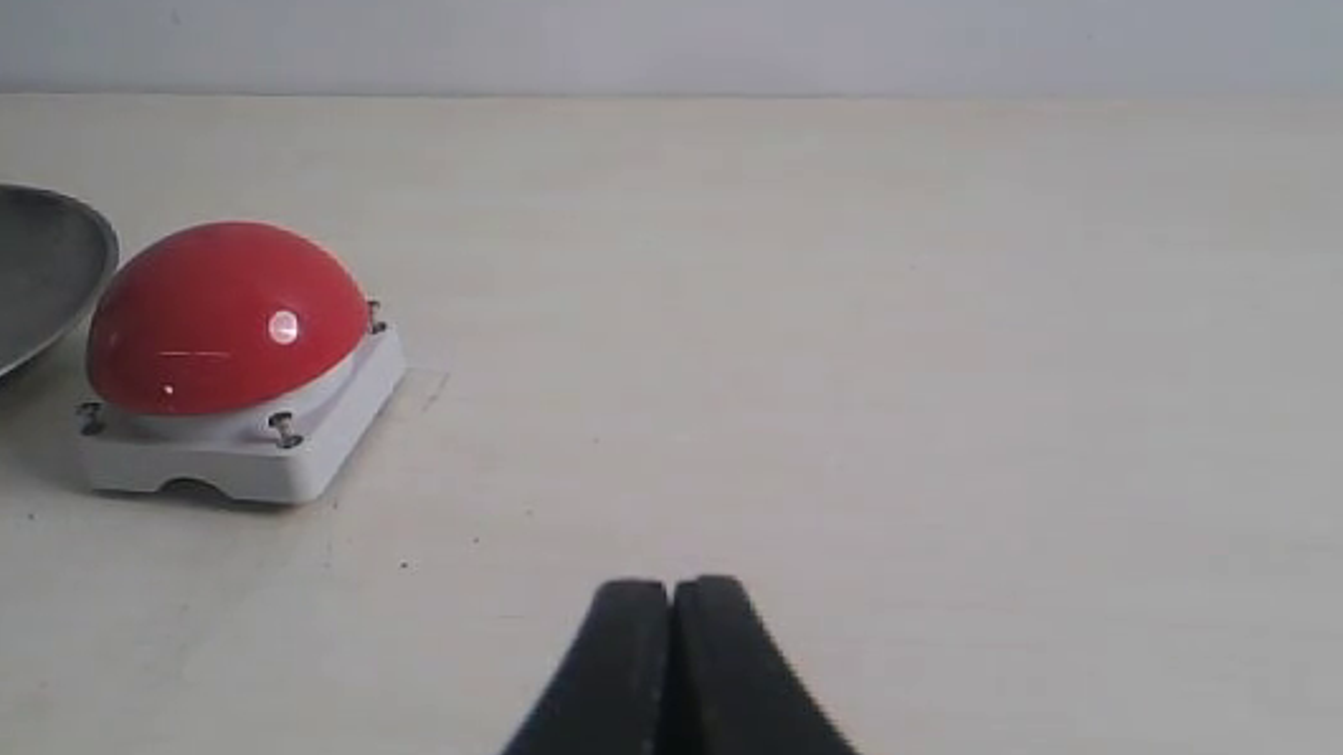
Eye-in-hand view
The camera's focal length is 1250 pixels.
(1) In which direction, left or right, would the red button need to slide to be horizontally centred in this wrist-camera image?
Solution: right
(2) Is the red button more than 4cm wide from edge to edge?
Solution: yes
